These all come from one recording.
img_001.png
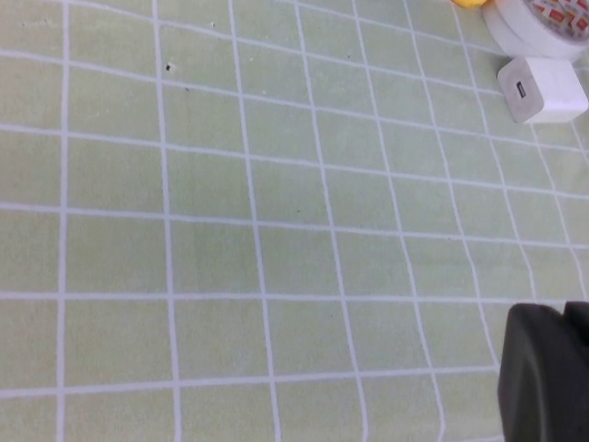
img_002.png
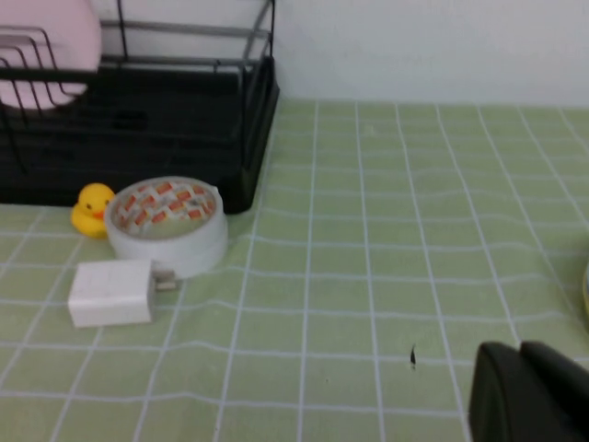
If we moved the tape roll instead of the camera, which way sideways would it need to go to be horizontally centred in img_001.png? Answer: left
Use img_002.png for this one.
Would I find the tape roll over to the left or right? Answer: left
